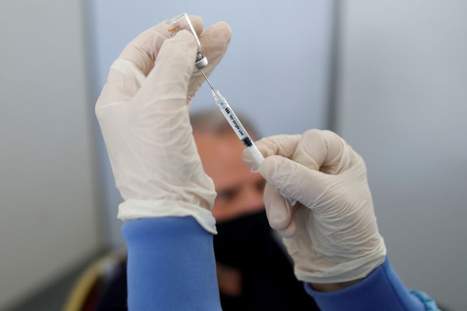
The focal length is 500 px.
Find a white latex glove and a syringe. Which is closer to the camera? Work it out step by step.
White latex glove: pixel (159, 123), depth ≈ 29.6 cm
Syringe: pixel (236, 124), depth ≈ 34.2 cm
Comparison: 29.6 < 34.2
Closer: white latex glove
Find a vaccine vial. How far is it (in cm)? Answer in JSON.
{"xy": [186, 25], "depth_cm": 33.9}
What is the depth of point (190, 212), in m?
0.30
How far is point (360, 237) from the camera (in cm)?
35.3
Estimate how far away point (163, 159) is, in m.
0.30
